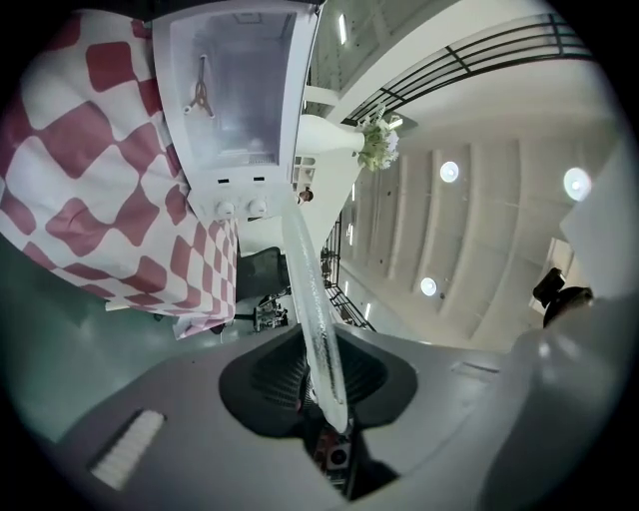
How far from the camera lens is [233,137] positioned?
0.269m

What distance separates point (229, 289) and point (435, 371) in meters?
0.671

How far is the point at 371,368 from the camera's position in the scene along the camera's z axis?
0.199 ft

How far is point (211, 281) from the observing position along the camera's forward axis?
401 mm

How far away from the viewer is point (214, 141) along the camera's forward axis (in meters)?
0.257

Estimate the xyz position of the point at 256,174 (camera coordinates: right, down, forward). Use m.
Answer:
(-0.131, -0.174, 0.293)

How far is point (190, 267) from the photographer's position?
0.944 ft

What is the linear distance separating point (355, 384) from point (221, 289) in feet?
1.786

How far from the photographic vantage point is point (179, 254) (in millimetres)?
246

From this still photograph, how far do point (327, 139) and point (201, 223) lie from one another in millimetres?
401

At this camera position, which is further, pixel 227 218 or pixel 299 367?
pixel 227 218

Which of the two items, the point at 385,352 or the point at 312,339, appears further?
the point at 312,339

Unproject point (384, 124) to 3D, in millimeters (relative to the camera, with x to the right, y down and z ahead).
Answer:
(195, -370, 329)

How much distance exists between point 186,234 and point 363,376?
392 millimetres

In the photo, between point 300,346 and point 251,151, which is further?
point 251,151

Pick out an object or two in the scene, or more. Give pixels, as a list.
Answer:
- plate [310,298]
- three-armed roller hub [201,88]

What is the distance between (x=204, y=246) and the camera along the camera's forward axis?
36.7 centimetres

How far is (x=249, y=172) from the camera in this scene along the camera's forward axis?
0.284m
